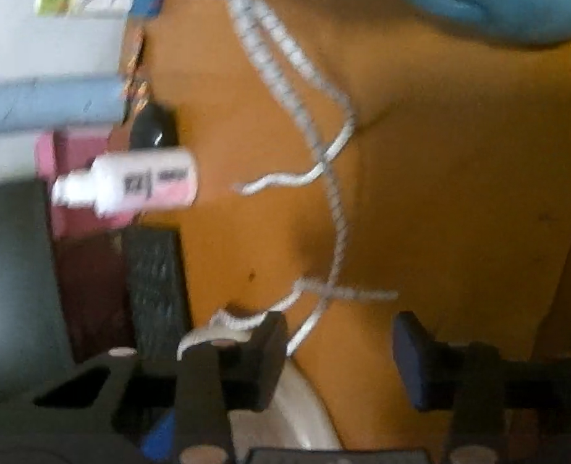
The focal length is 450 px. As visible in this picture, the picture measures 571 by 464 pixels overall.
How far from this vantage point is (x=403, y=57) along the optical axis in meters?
0.165

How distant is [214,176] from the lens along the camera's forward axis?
12.71 inches

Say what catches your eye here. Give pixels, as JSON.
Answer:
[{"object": "lace", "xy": [340, 222]}]

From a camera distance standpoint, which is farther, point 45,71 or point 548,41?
point 45,71

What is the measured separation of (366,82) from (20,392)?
0.423 metres

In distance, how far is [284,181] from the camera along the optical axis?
0.241 metres

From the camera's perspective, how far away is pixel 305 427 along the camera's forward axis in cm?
23.5

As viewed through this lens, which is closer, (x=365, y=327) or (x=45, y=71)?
(x=365, y=327)

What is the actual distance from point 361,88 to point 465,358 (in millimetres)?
131

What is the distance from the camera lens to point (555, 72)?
115 mm

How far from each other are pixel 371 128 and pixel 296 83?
0.059 m

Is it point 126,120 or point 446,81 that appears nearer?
point 446,81

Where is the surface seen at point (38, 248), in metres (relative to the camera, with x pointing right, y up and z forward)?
(-0.241, -0.018, 0.402)

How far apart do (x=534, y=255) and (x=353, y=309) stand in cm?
9.8

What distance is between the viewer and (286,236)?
25.4 centimetres

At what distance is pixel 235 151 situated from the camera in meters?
0.291

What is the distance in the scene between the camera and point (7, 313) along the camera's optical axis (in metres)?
0.386

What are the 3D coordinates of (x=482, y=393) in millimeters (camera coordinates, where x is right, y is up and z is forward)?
(34, -29, 73)
